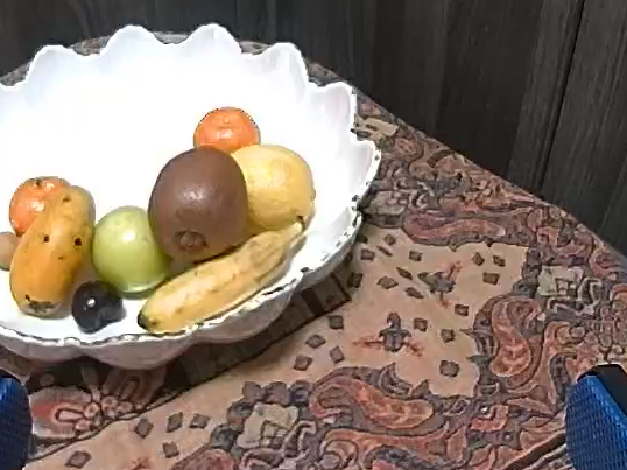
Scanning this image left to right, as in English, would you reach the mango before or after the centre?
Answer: before
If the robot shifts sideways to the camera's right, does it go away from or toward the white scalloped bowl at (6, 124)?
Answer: away from
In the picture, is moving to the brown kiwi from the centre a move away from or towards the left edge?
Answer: towards
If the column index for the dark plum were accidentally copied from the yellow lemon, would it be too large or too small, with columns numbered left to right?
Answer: too large
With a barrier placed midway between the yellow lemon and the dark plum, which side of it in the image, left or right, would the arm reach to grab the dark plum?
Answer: left
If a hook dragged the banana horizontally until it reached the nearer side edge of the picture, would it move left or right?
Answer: left
